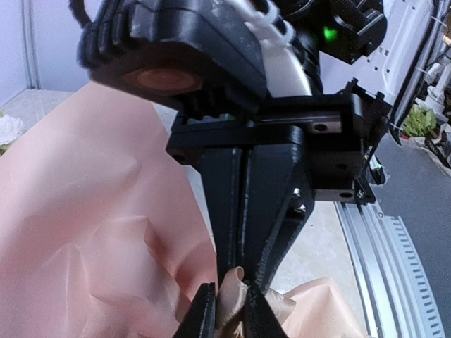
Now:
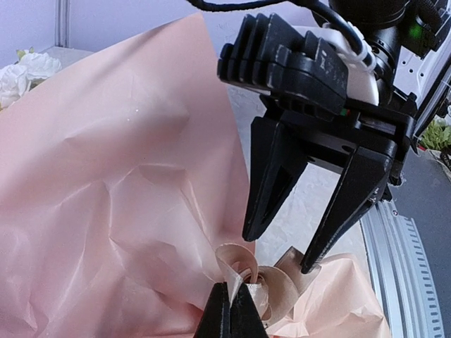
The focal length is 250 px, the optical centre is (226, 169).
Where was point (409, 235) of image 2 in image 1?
[397, 235]
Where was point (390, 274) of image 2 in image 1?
[380, 280]
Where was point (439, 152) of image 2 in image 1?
[423, 138]
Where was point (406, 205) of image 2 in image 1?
[394, 203]
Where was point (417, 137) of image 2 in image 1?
[398, 128]
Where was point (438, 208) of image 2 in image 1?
[428, 199]
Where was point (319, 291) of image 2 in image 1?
[293, 320]
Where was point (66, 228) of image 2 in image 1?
[49, 288]
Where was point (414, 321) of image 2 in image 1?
[409, 323]
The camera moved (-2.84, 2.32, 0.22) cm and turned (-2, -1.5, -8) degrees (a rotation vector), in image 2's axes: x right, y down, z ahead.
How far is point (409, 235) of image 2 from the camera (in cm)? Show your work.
In image 1: (397, 235)
Lens distortion: too large to triangulate
Depth by eye ~ 30.0 cm
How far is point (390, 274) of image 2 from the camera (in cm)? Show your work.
In image 1: (380, 280)
Lens distortion: too large to triangulate
Depth by eye ~ 24.5 cm
